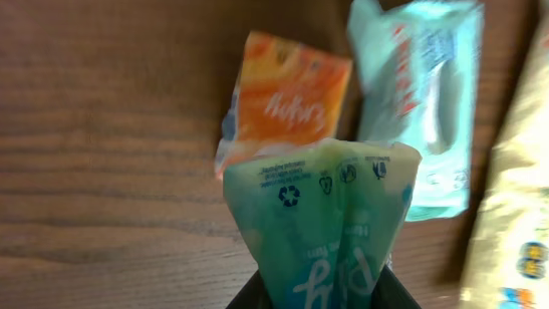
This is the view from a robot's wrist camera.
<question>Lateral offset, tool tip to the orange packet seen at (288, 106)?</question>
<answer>Left 13 millimetres.</answer>
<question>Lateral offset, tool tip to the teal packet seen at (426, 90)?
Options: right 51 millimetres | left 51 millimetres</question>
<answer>right 51 millimetres</answer>
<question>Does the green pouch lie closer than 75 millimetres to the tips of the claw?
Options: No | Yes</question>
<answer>Yes</answer>
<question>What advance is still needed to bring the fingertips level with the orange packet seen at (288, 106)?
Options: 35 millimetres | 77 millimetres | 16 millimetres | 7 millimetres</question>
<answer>77 millimetres</answer>
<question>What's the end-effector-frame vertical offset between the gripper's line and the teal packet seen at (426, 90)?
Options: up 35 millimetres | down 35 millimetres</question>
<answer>up 35 millimetres</answer>
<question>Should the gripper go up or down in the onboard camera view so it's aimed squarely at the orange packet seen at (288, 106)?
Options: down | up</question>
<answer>up</answer>
